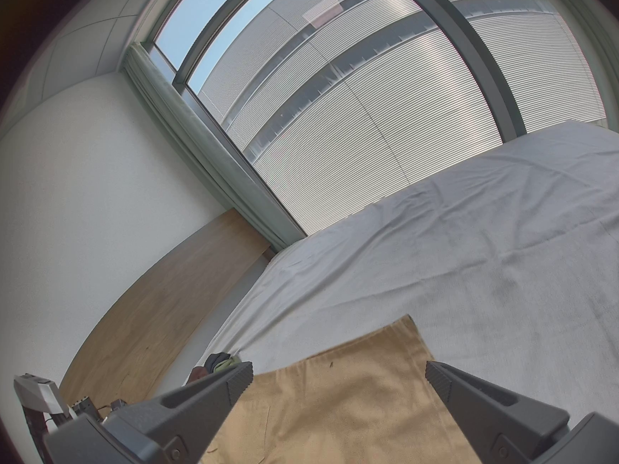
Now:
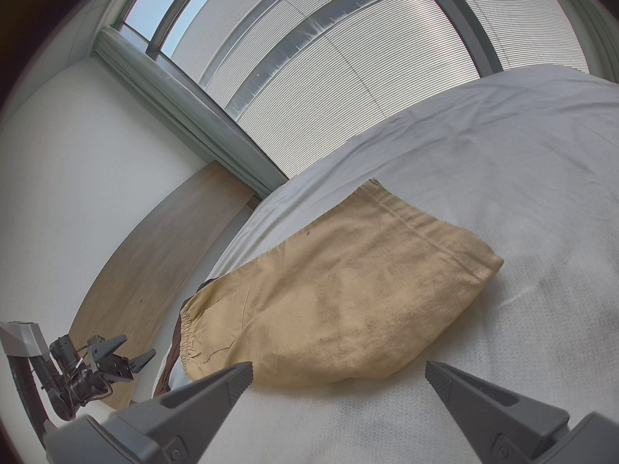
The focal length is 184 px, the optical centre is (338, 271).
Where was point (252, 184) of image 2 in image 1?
[269, 236]
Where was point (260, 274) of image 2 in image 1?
[279, 396]
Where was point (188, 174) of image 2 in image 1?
[205, 219]
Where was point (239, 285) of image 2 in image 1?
[257, 396]
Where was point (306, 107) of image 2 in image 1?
[327, 165]
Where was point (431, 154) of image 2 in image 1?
[470, 289]
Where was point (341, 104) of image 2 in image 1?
[362, 165]
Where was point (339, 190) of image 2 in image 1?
[363, 299]
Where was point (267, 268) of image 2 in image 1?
[287, 392]
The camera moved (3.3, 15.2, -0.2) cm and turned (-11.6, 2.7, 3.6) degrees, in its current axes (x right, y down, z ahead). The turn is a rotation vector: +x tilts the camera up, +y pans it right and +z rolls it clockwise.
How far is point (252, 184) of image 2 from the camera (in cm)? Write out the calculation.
In image 1: (269, 236)
Lens distortion: too large to triangulate
Depth by eye ≈ 113.7 cm
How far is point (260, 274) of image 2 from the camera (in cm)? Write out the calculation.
In image 1: (279, 396)
Lens distortion: too large to triangulate
Depth by eye ≈ 29.8 cm
